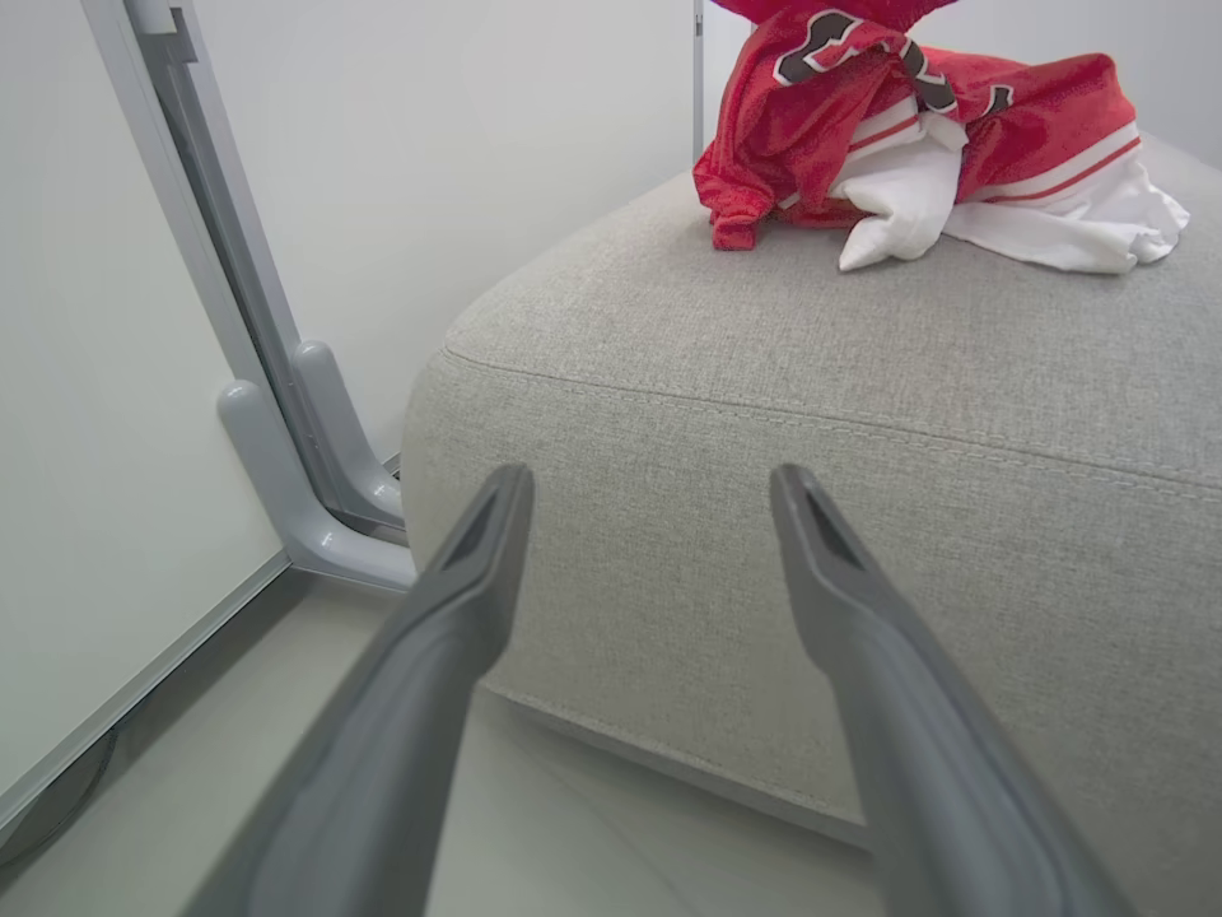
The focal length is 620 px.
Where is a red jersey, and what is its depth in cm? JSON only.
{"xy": [873, 140], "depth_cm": 31.0}
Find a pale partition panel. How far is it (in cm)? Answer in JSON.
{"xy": [8, 317], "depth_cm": 35.8}
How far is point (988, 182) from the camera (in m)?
0.324
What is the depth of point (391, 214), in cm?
63.8
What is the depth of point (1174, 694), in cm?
21.7
